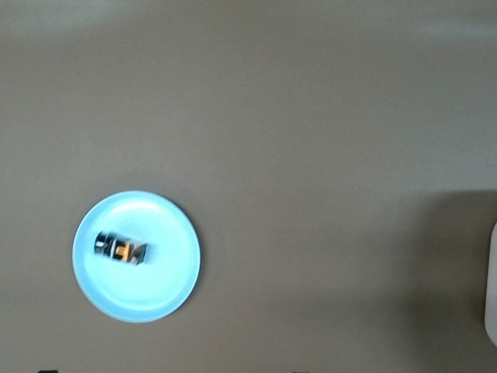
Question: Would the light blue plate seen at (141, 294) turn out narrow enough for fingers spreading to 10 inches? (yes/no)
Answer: Yes.

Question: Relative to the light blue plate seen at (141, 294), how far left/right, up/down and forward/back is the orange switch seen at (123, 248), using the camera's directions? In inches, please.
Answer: left: 0.8, up: 2.6, back: 1.3

